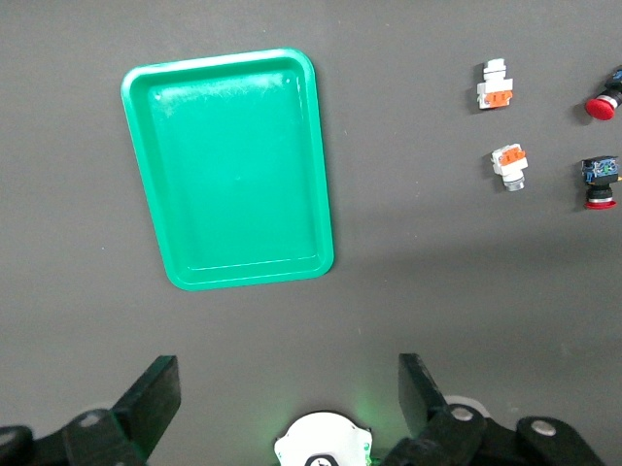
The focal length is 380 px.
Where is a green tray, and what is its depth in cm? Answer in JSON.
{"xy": [225, 131], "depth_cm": 55.0}
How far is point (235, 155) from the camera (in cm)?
56.0
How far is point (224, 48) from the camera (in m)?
0.516
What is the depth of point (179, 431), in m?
0.723
